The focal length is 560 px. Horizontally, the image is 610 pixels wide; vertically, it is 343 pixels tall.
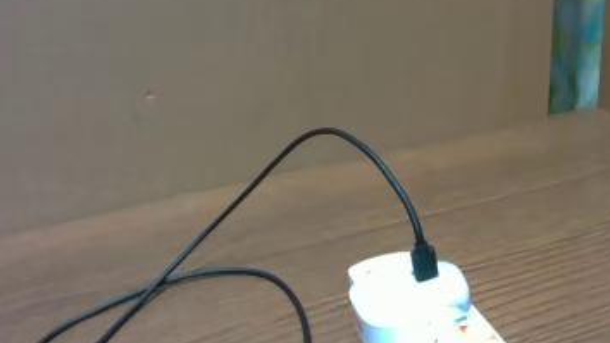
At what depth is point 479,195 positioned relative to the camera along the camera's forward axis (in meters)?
0.526

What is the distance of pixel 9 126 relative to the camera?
58.1 cm

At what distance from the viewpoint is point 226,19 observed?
0.581 meters

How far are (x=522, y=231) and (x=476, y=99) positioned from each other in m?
0.249

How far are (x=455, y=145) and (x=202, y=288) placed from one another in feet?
1.122

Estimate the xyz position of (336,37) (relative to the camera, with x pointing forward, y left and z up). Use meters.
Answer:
(0.605, -0.036, 0.144)

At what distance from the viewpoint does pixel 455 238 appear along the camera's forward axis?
0.465 m

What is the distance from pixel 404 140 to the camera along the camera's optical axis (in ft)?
2.178

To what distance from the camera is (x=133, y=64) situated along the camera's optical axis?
1.905ft

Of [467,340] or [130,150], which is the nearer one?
[467,340]

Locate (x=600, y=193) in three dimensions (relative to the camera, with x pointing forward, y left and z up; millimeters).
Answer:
(492, -277, -21)

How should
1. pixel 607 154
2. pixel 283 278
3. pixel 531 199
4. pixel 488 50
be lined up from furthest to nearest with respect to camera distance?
pixel 488 50, pixel 607 154, pixel 531 199, pixel 283 278

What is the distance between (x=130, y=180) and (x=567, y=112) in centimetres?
53.7

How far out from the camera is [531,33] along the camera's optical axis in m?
0.644

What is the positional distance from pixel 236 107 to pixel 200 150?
61mm

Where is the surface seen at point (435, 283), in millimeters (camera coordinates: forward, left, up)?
(317, -76, -65)

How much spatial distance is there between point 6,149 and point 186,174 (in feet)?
0.560

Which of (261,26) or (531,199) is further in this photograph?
(261,26)

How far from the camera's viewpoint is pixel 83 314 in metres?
0.456

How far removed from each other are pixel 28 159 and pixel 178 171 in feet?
0.466

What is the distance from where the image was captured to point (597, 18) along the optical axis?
0.657m

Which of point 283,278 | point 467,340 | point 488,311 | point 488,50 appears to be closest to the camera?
point 467,340

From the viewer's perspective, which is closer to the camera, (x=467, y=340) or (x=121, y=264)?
(x=467, y=340)
